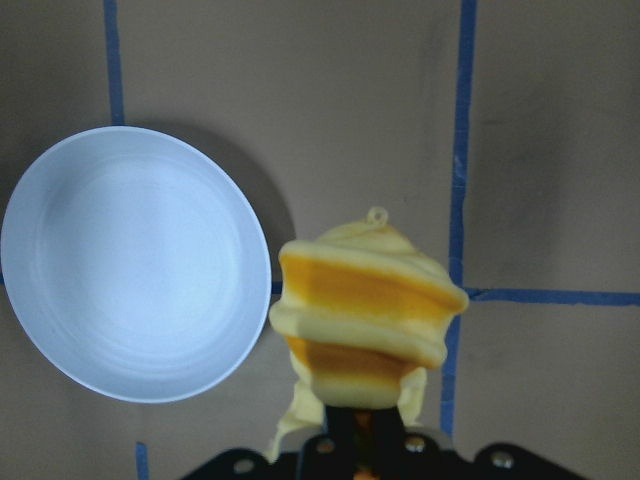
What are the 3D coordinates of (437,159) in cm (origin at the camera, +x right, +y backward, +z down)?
(8.0, -32.1, -5.6)

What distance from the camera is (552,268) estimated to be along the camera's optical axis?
0.327 metres

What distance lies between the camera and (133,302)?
0.362 metres

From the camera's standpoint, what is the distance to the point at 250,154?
33.3cm

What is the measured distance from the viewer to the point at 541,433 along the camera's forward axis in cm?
35.1

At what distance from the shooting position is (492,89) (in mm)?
309

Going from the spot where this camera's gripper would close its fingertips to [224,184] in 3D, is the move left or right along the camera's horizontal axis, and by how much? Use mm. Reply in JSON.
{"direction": "left", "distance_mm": 79}

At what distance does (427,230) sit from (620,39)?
0.172 m

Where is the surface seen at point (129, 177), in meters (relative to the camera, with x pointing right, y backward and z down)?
(-0.141, -0.341, -0.046)

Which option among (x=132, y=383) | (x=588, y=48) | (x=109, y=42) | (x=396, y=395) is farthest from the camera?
(x=132, y=383)

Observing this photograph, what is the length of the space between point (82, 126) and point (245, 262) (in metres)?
0.157

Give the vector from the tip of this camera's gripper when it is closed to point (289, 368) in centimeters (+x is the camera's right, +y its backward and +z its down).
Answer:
(-3.7, -20.3, 4.3)

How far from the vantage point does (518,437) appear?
353mm

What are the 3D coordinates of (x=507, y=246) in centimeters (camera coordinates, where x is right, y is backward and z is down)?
(13.0, -32.7, 0.5)

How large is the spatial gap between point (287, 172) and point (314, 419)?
22.0 cm

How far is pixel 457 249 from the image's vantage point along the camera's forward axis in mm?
331

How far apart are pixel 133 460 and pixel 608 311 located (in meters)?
0.393

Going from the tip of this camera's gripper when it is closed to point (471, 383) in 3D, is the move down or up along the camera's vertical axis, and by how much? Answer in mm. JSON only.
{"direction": "down", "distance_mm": 50}

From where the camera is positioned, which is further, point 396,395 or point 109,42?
point 109,42

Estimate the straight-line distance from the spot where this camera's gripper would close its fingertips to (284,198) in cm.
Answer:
20.1

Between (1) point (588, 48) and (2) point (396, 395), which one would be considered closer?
(2) point (396, 395)

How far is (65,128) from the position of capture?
0.345 m

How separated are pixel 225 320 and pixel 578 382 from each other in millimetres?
265

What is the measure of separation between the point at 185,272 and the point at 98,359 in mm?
100

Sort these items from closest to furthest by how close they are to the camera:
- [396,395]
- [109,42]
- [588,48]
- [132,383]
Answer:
[396,395] < [588,48] < [109,42] < [132,383]

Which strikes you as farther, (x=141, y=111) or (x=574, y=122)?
(x=141, y=111)

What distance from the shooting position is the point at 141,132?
12.19 inches
